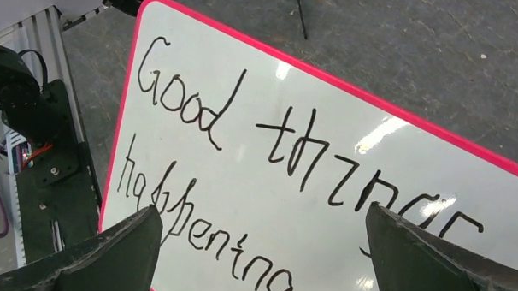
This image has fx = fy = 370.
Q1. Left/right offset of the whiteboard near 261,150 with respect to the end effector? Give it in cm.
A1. 0.4 cm left

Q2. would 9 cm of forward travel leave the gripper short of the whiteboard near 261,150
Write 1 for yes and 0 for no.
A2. 1

